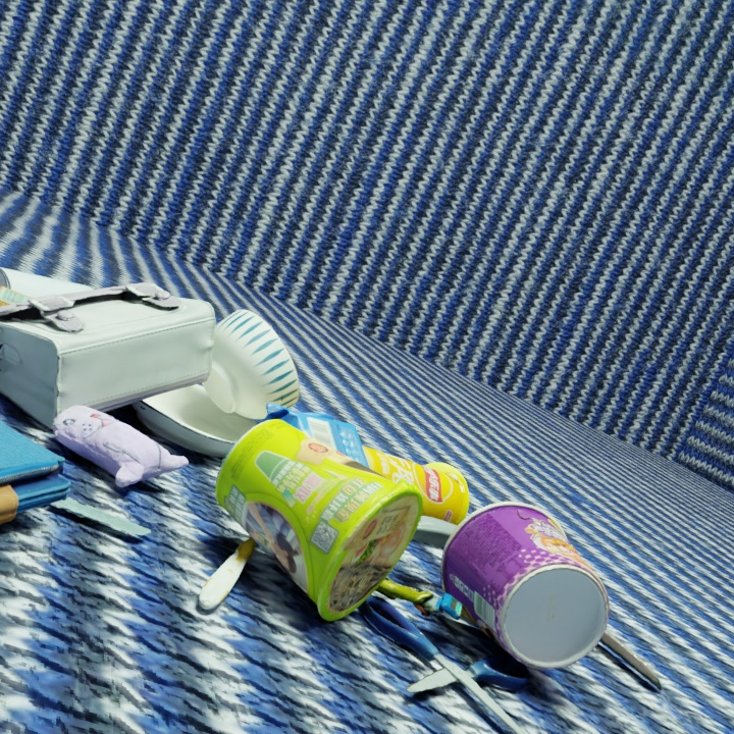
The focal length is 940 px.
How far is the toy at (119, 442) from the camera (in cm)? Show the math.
Endpoints: (57, 414), (161, 474)
Physical span ≈ 9.7 cm
Apparent span = √((161 - 57)² + (474 - 414)²) = 120 px
Depth = focal length · physical span / apparent span = 940 · 9.7 / 120 = 76.0 cm
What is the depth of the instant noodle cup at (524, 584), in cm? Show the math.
Endpoints: (461, 521), (591, 650)
Physical span ≈ 13.9 cm
Apparent span = √((591 - 461)² + (650 - 521)²) = 183 px
Depth = focal length · physical span / apparent span = 940 · 13.9 / 183 = 71.4 cm
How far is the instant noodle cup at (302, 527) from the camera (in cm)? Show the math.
Endpoints: (217, 501), (422, 502)
Physical span ≈ 14.9 cm
Apparent span = √((422 - 217)² + (502 - 501)²) = 205 px
Depth = focal length · physical span / apparent span = 940 · 14.9 / 205 = 68.3 cm
